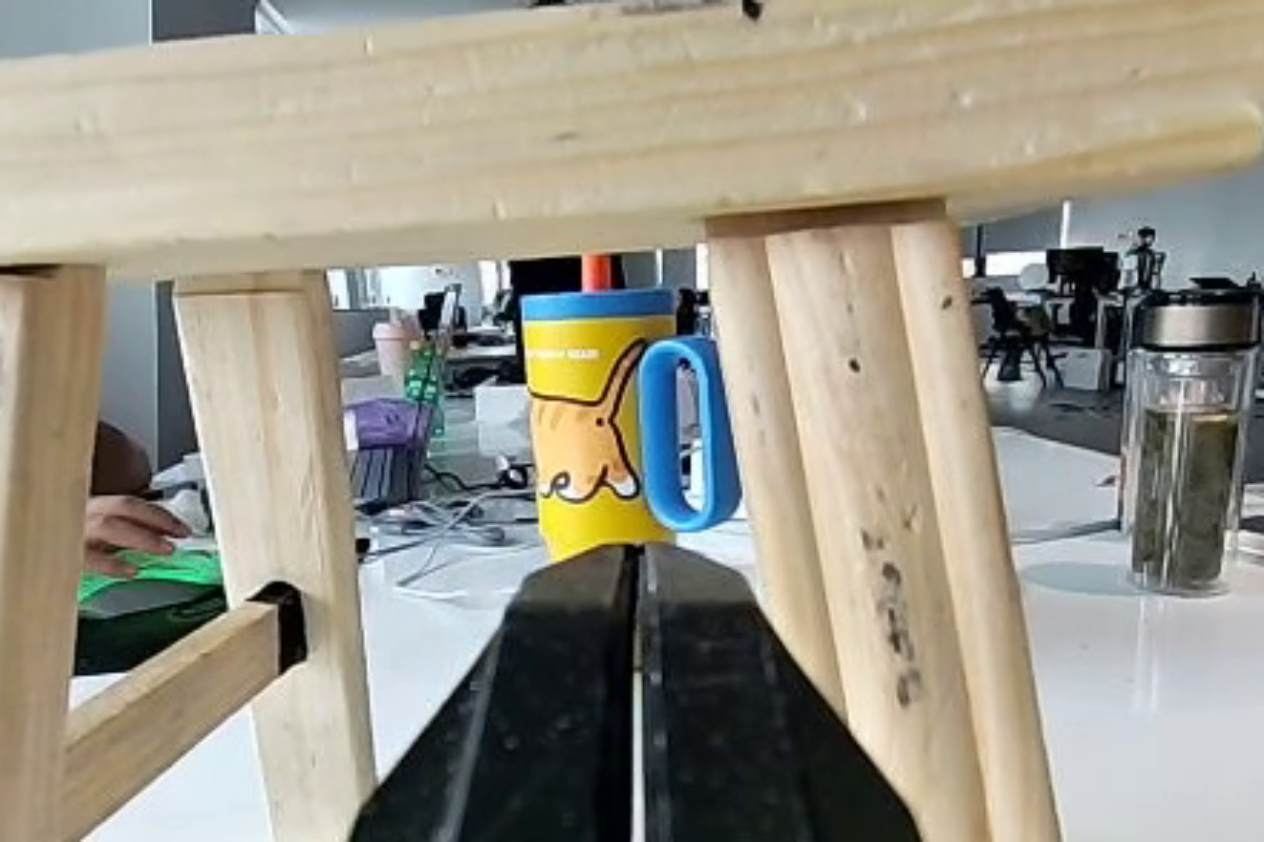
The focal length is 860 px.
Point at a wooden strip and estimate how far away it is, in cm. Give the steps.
Location: (144, 720)
Edge pixels: (124, 678), (185, 751)
Size in pixels = sqrt((185 - 124)^2 + (751 - 678)^2) = 95 px
Real size: about 2.4 cm
Depth = focal length * real size / size in pixels = 860 * 2.4 / 95 = 21.7 cm
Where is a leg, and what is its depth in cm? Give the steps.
Location: (259, 333)
Edge pixels: (226, 576), (354, 554)
Size in pixels = sqrt((354 - 226)^2 + (576 - 554)^2) = 130 px
Real size: about 3.8 cm
Depth = focal length * real size / size in pixels = 860 * 3.8 / 130 = 25.1 cm
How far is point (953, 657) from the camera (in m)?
0.126
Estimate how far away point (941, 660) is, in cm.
12.5
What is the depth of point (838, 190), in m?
0.110
